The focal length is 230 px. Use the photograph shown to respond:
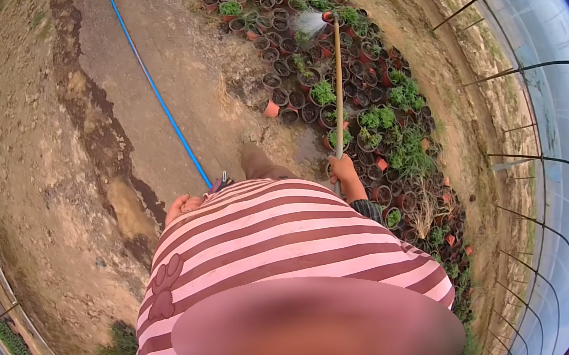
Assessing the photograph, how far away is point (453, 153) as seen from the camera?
6.102ft

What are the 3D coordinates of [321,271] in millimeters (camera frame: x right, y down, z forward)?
(33, 81, 185)

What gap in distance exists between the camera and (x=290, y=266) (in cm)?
19.0

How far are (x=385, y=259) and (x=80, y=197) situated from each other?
1.928 meters

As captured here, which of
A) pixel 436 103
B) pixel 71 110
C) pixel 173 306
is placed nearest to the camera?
pixel 173 306

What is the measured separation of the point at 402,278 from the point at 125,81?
1830mm

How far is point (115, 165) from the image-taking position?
1265 millimetres

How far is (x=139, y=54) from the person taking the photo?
124.4 cm

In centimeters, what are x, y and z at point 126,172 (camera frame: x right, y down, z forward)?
(-106.4, -4.1, 128.3)

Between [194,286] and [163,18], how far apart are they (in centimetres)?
188.8

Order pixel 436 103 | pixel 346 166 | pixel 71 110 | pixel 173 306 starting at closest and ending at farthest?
pixel 173 306 → pixel 346 166 → pixel 71 110 → pixel 436 103

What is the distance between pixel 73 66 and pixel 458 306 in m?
4.738

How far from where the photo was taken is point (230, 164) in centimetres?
139.2

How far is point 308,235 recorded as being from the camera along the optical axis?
8.82 inches

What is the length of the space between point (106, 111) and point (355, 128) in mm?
1800

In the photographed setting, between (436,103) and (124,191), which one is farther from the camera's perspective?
(436,103)

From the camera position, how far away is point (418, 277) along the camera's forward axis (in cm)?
18.5

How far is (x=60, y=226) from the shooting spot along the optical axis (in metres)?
1.208

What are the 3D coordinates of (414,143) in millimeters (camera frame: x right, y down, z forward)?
(1011, -267, 1547)

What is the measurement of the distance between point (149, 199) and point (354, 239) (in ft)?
4.816

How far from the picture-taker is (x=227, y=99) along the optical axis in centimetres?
137.3

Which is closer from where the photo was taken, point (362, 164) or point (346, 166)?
point (346, 166)

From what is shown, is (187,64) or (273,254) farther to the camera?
(187,64)
